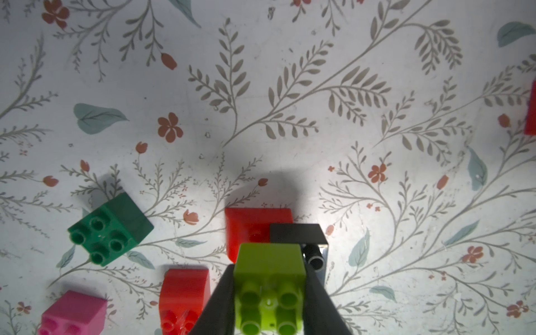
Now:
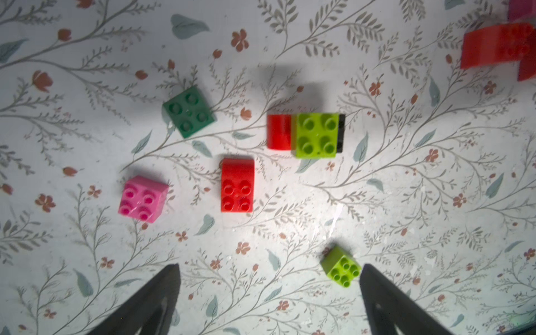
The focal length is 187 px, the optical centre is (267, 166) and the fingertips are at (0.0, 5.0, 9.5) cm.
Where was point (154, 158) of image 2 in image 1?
[84, 271]
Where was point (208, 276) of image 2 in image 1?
out of view
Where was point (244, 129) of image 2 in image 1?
[191, 235]
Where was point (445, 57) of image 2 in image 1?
[497, 119]
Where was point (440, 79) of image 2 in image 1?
[487, 152]
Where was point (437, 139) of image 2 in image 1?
[481, 233]
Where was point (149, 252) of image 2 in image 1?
out of view
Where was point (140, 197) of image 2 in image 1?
[62, 331]
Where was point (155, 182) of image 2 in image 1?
[88, 299]
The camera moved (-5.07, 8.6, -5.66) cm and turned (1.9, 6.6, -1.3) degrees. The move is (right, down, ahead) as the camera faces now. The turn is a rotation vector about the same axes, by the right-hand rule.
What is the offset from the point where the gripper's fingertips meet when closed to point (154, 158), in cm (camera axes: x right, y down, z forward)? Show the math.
In image 1: (84, 271)
Lens distortion: small
With the camera's turn undone = (84, 271) rotated by (-1.9, -6.6, 1.3) degrees = (28, 289)
Parallax in y = 289 - 158 = 131 px
Pixels from centre = 289 - 166 = 123 px
Depth = (focal length * move down - pixels from centre * move ahead) / parallax = (187 * 8.6 - 123 * (-5.66)) / 131 = (1608.2 - (-696.18)) / 131 = 2304.38 / 131 = 17.6 cm
Right of the camera = (x - centre x) * depth / focal length = (154 - 267) * 17.6 / 187 = -10.6 cm
Down from the camera = (y - centre y) * depth / focal length = (158 - 166) * 17.6 / 187 = -0.8 cm
Offset = (right, down, depth) - fingertips = (-10.6, -0.8, 17.6) - (0.0, 5.0, 9.5) = (-10.6, -5.8, 8.1) cm
Between the fingers? no
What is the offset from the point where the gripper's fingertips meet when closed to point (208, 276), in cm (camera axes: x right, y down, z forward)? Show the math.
In image 1: out of view, so can't triangulate
Depth by eye: about 21.7 cm
Right of the camera: about -6.9 cm
Down from the camera: about 11.9 cm
Offset = (right, down, depth) - fingertips = (-6.9, 11.9, 21.7) - (0.0, 5.0, 9.5) = (-6.9, 6.9, 12.2) cm
Between the fingers? no
